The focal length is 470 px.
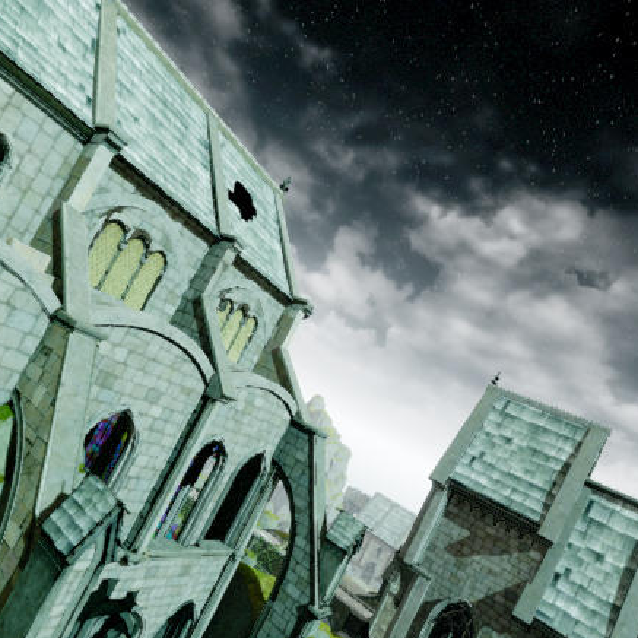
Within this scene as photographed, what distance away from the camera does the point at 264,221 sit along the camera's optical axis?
24.2 m

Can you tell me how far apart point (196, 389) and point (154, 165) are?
310 inches

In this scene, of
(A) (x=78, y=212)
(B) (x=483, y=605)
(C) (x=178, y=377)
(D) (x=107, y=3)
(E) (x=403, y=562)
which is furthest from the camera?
(E) (x=403, y=562)

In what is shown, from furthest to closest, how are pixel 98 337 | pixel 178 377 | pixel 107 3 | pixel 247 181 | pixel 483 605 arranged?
pixel 247 181
pixel 483 605
pixel 107 3
pixel 178 377
pixel 98 337

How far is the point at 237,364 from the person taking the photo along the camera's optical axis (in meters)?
19.9

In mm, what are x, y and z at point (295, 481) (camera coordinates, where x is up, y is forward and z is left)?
(-6897, 19167, 1045)

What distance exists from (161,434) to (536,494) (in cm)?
1588

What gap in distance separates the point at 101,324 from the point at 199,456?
12.1 meters

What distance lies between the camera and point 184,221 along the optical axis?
1746 cm

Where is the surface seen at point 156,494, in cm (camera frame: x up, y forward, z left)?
(-594, 1500, 551)

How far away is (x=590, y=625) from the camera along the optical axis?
17.3 m

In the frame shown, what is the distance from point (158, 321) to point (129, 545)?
7.73 metres

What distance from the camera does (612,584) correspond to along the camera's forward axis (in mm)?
18193

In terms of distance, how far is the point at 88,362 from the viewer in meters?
10.6

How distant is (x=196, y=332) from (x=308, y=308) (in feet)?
23.5

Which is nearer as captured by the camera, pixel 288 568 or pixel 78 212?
pixel 78 212

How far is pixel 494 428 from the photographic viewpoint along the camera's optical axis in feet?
74.7

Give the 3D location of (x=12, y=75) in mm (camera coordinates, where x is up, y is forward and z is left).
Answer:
(6092, 11999, 7776)

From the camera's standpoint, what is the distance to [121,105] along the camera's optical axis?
53.0ft

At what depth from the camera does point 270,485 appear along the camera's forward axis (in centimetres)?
1983

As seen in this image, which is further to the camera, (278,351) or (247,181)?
(247,181)

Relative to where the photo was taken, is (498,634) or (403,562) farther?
(403,562)

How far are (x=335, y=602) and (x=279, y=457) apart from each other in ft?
111
